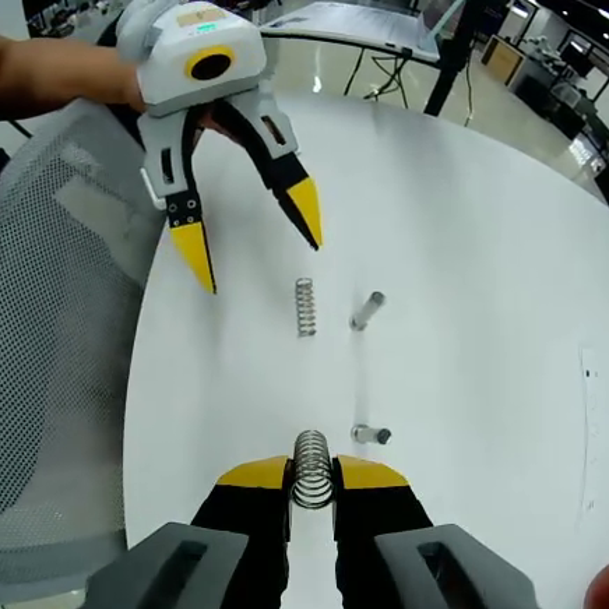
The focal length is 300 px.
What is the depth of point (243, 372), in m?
0.246
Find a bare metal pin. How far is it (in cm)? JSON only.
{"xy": [361, 320], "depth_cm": 25.0}
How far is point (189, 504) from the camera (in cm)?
20.5
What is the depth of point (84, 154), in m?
0.186
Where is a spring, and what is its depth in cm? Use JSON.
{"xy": [305, 294], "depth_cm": 27.0}
